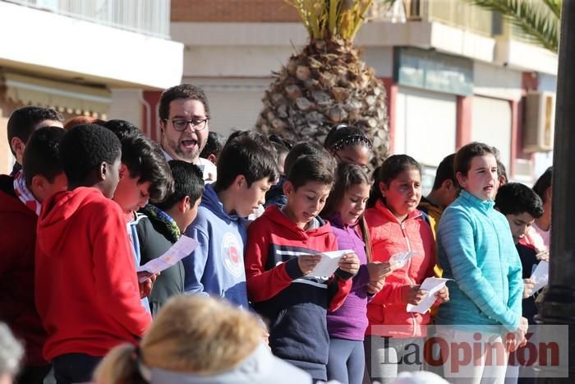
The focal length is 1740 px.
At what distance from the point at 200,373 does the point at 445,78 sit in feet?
97.8

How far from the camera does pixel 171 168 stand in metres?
8.96

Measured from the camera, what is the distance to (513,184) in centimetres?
1328

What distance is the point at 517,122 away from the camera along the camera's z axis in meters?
38.1

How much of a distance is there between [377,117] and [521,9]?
13.5 m

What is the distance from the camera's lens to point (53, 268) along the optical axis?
734cm

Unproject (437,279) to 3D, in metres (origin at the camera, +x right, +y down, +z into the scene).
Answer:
(0.90, 0.52, 10.43)

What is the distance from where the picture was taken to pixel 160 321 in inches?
183

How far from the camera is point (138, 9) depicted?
2393cm

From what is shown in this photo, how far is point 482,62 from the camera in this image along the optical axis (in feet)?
118

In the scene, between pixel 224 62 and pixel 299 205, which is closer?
pixel 299 205

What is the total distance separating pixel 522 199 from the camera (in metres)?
13.1

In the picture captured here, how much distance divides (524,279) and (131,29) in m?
12.0

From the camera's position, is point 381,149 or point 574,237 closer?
point 574,237

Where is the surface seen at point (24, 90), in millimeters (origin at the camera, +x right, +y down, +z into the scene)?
(-3308, -1280, 21861)

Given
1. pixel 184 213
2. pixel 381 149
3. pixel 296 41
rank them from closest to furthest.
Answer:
pixel 184 213
pixel 381 149
pixel 296 41

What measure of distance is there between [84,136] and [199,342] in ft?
9.50

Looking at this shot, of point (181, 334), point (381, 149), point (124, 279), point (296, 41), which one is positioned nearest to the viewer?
point (181, 334)

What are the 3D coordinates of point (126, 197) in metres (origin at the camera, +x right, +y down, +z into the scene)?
(-0.75, 0.03, 8.10)

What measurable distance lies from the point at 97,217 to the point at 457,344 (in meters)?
4.86

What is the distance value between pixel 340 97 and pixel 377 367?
6.46 meters

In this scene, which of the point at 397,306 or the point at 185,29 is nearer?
the point at 397,306

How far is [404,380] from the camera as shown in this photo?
573 cm
